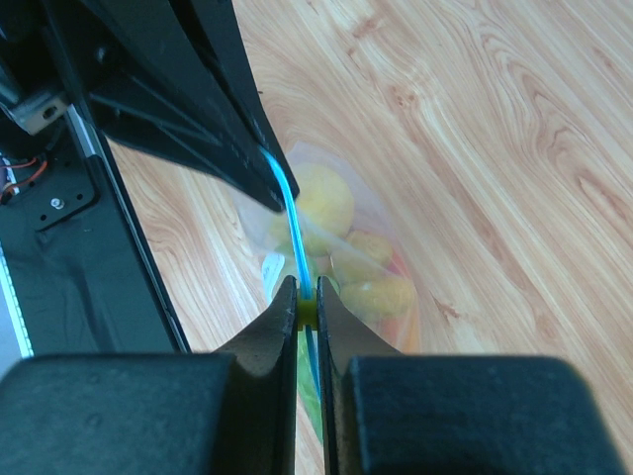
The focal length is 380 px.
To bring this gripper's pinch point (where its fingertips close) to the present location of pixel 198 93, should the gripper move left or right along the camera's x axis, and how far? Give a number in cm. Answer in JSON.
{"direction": "left", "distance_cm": 3.3}

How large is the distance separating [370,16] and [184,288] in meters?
0.318

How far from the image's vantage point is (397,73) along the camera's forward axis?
35.9 centimetres

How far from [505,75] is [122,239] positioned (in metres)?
0.383

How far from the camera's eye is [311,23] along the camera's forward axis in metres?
0.386

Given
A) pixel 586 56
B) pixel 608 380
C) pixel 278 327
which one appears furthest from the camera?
pixel 586 56

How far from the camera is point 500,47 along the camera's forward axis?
352mm

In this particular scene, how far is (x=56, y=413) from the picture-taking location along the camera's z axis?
0.031m

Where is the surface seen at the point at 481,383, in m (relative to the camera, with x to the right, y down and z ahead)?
(0.015, 0.013, 0.033)

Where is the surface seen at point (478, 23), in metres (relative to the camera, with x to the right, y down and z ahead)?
(0.158, -0.203, 0.361)

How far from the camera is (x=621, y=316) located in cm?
28.5

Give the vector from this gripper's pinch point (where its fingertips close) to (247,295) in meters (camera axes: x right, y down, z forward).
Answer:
(-0.054, 0.030, 0.179)

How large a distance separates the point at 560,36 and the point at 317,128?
0.778 feet

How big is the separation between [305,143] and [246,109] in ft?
0.755

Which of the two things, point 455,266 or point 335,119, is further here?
point 335,119

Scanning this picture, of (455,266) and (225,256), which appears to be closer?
(455,266)

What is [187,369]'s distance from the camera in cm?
3.4

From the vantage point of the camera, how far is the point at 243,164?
140 millimetres

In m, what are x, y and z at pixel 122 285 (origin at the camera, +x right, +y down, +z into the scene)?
(-0.171, 0.045, 0.343)

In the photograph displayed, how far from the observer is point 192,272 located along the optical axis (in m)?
0.340

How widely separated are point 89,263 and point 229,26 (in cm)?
30.9

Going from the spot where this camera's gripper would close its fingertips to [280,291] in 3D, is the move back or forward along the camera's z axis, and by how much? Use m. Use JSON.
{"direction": "back", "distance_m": 0.021}

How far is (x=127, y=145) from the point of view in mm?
149

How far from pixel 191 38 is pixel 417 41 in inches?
12.34

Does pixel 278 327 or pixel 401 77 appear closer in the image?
pixel 278 327

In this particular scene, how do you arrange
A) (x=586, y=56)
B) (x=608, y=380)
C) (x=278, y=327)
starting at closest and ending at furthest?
1. (x=278, y=327)
2. (x=608, y=380)
3. (x=586, y=56)

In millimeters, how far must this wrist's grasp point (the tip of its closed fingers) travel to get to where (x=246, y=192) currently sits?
46
